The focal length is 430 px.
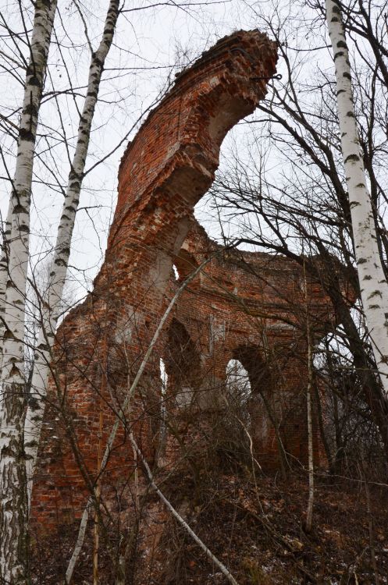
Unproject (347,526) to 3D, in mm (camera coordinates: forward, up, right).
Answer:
(4680, -2573, 1684)

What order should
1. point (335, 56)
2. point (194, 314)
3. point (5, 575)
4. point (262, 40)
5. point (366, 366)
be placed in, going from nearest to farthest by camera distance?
point (5, 575) → point (335, 56) → point (366, 366) → point (262, 40) → point (194, 314)

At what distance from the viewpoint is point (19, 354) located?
122 inches

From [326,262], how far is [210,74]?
346 cm

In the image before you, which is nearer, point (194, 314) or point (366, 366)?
point (366, 366)

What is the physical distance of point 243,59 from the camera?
6.71m

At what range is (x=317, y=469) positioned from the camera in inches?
274

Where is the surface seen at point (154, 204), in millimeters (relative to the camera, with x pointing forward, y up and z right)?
(6512, 1345, -610)

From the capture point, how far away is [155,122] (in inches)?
289

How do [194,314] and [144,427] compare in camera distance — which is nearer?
[144,427]

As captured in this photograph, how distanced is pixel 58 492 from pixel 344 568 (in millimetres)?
3141

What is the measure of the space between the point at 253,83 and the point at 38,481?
6481 millimetres

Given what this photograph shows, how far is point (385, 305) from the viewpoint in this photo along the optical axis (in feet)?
11.6

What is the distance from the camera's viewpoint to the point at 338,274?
670 centimetres

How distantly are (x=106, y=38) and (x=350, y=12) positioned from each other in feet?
11.7

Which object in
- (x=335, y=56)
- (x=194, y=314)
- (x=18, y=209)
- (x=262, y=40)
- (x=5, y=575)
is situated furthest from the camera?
(x=194, y=314)

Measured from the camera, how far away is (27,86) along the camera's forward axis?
3.67 meters

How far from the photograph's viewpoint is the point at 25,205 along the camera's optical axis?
3346 mm

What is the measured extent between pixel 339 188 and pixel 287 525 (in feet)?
15.2

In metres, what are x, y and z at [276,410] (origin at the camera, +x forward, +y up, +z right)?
(9.60, -2.67, 1.87)

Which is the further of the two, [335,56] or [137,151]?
[137,151]

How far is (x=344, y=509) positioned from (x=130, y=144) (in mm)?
7132

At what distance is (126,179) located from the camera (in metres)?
7.78
